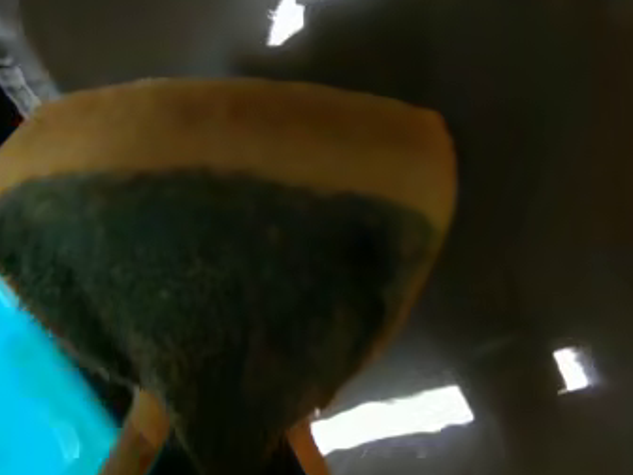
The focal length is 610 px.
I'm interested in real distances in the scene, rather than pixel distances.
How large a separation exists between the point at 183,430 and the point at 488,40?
12.1 cm

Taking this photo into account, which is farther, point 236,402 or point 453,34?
point 453,34

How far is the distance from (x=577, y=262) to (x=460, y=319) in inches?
1.29

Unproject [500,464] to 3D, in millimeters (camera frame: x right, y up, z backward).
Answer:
(53, -67, -190)

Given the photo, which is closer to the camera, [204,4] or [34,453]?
[204,4]

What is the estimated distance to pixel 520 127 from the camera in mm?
158

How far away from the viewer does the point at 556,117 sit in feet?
0.517

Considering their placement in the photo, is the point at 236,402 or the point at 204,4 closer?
the point at 236,402

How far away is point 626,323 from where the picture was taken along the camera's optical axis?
17.4 cm

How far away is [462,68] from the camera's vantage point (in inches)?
6.09

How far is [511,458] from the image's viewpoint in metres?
0.190

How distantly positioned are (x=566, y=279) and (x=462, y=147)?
4.5cm

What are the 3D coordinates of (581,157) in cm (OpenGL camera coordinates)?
(6.4, 2.0, -16.0)

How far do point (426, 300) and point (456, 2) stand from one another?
0.077 m

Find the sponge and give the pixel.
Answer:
(213, 262)

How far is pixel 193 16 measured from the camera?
0.501 feet

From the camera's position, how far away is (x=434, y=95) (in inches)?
6.18

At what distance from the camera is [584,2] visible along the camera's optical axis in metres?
0.149
